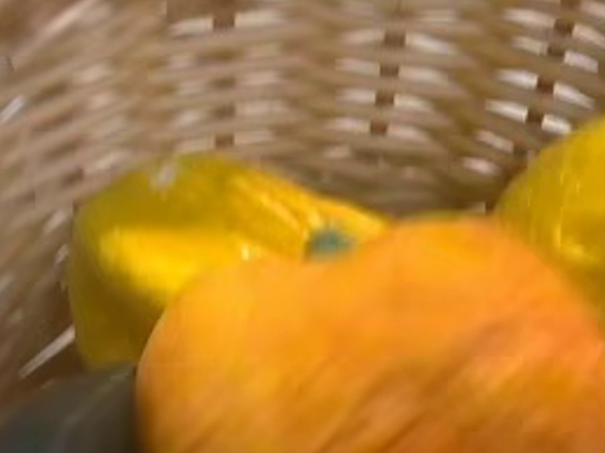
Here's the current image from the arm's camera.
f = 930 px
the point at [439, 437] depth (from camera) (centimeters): 8
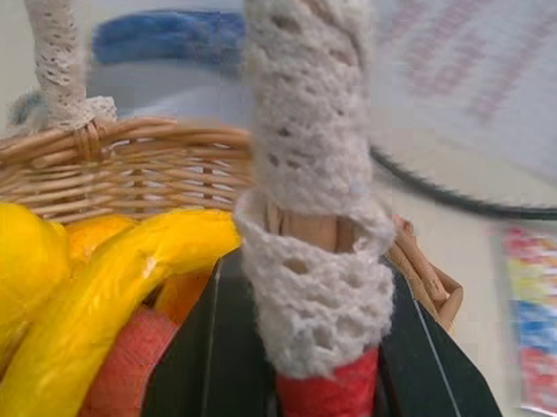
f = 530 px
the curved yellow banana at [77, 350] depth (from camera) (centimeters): 13
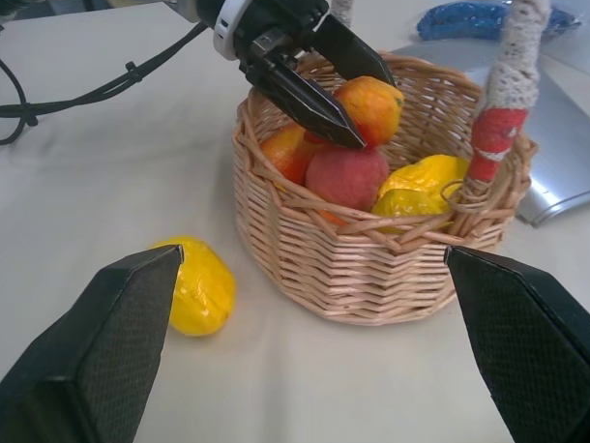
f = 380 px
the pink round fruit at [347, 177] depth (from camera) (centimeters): 26
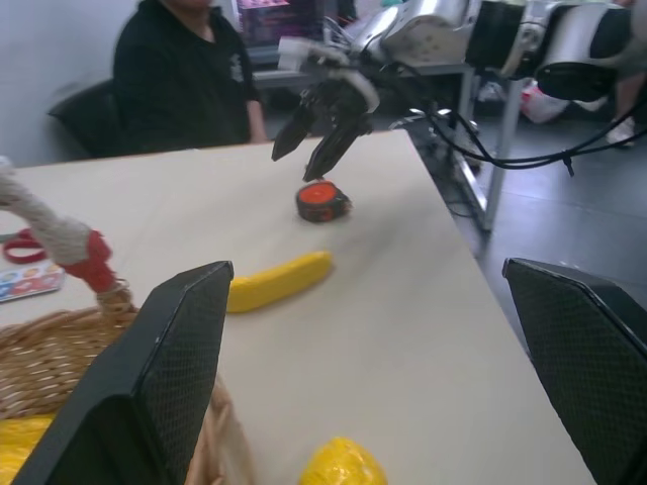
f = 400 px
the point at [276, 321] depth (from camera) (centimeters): 37
